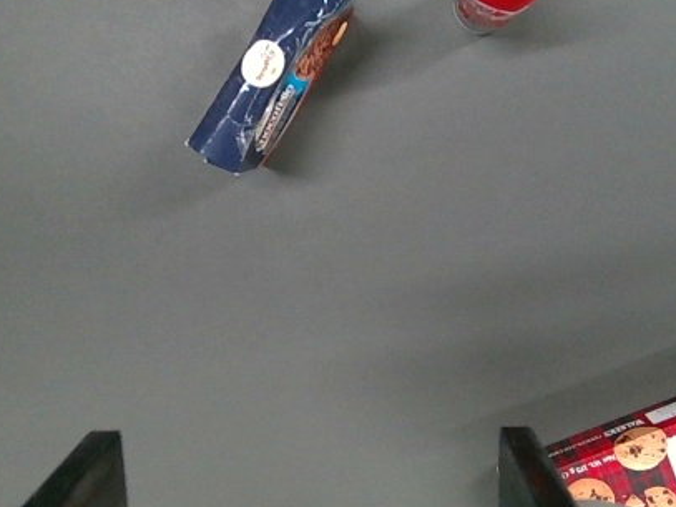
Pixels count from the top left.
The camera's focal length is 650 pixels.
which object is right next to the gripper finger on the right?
the red cookie box
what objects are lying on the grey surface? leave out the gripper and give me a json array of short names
["blue cookie box", "red cookie box", "clear container with a red top"]
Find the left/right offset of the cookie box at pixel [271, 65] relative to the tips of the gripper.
Left by 1.7 inches
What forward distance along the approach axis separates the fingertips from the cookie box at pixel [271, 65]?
12.4 inches
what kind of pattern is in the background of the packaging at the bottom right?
a red and black plaid check
